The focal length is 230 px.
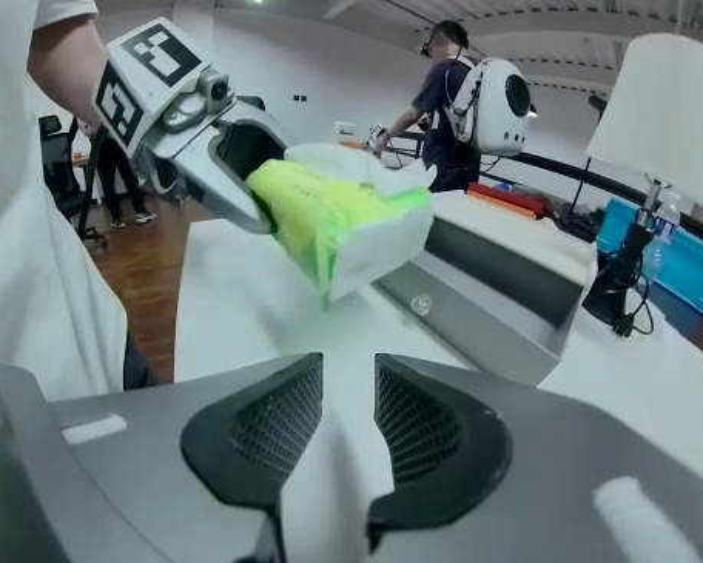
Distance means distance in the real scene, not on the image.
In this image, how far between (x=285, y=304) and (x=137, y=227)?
282.2 cm

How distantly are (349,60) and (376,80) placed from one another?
614 millimetres

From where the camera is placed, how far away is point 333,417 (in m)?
0.152

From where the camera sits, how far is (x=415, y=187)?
5.37 inches

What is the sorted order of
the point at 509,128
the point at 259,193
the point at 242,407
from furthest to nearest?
the point at 509,128 > the point at 259,193 > the point at 242,407

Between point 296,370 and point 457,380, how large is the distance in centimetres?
6.5

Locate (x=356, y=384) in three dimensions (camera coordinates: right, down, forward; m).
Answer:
(0.004, 0.079, 0.174)

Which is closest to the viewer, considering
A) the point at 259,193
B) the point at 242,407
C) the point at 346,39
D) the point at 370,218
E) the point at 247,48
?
the point at 242,407

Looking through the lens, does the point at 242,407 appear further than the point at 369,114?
No

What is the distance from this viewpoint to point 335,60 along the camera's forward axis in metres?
2.701

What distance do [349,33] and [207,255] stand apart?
4499 millimetres

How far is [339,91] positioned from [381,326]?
418.9cm

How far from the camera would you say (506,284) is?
0.844 feet

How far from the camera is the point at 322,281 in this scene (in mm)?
115

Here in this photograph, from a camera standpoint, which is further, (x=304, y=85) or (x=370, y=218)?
(x=304, y=85)

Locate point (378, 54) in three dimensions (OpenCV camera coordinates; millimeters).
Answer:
(497, -3855, 2859)

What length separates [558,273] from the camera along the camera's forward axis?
0.661 ft

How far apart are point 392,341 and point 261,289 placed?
0.482 feet

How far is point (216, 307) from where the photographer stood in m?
0.215

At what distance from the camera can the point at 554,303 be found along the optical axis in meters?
0.215

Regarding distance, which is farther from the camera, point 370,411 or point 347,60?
point 347,60

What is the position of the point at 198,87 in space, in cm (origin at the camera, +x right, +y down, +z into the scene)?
(-12.4, -15.0, 12.4)

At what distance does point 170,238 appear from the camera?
180.6 cm
